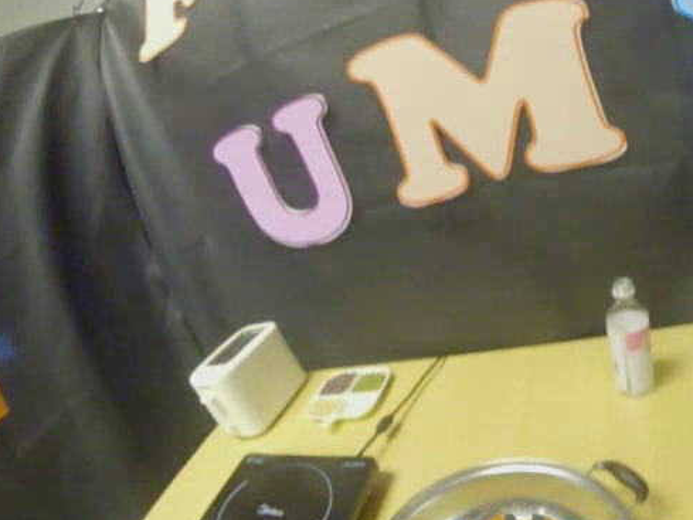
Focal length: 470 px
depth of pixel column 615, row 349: 528 mm
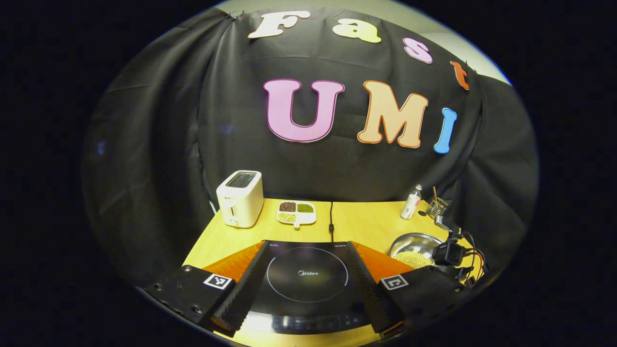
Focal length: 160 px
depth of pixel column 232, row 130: 572 mm
